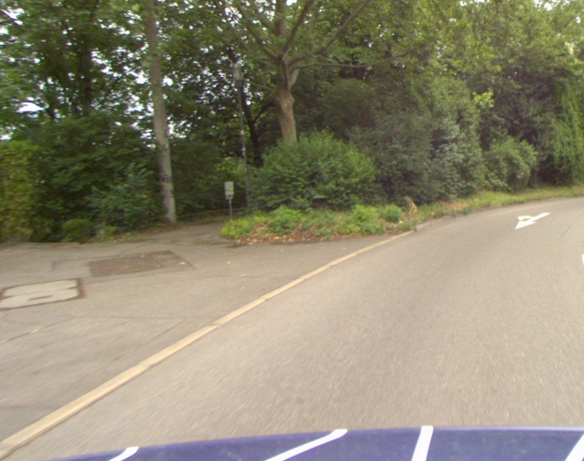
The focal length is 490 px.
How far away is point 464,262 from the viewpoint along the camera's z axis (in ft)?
28.1

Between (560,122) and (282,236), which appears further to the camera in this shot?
(560,122)

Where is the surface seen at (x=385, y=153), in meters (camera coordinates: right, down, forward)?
(3.14, -2.47, 15.73)

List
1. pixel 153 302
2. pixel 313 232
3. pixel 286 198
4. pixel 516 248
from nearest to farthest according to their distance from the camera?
pixel 153 302 → pixel 516 248 → pixel 313 232 → pixel 286 198

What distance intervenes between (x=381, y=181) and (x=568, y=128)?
1468 centimetres

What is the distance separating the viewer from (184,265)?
33.0 feet

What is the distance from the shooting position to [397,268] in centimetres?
836

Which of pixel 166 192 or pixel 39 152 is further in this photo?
pixel 166 192

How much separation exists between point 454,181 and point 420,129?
8.28 feet

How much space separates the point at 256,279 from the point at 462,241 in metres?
5.13

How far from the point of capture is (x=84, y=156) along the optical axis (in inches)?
568

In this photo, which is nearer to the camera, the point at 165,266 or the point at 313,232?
the point at 165,266

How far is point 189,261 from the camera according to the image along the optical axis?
34.8 feet

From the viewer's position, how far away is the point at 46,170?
14249 millimetres

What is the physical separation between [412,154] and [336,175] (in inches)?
120

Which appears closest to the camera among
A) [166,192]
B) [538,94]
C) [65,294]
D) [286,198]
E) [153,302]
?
[153,302]

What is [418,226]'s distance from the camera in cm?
1233

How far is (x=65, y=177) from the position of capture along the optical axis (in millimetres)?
14026

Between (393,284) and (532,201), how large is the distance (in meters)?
15.2

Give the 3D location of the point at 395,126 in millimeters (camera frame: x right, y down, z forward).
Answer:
(3257, -3148, 14597)

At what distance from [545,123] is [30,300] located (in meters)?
21.6

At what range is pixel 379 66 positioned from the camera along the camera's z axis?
1649 cm

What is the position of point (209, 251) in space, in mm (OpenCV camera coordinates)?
(-1555, 411, 11660)
